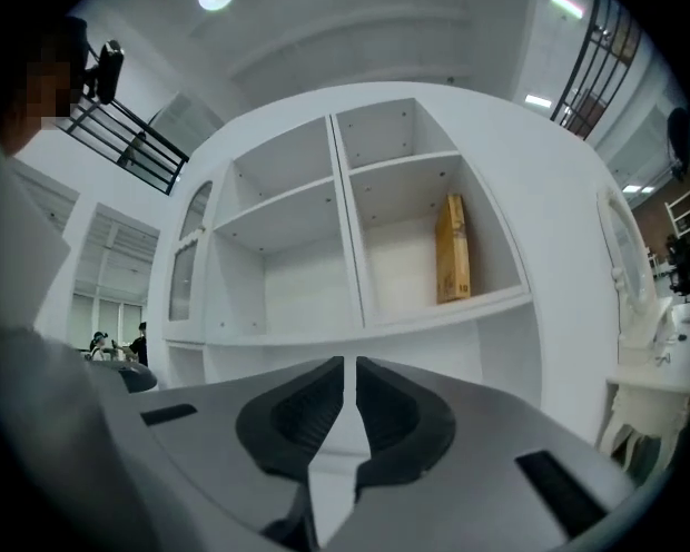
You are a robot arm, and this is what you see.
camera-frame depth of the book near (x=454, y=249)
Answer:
31.8cm
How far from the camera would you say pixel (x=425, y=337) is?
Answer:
44.4cm
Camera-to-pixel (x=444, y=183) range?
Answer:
36.5cm
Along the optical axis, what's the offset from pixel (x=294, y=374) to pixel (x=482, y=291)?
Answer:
24.3cm
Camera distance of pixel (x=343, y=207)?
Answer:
32.0cm
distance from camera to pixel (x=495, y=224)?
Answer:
24.1cm
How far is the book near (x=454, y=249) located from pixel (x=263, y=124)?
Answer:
163.9cm
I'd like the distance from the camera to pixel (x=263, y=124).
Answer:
100.3cm
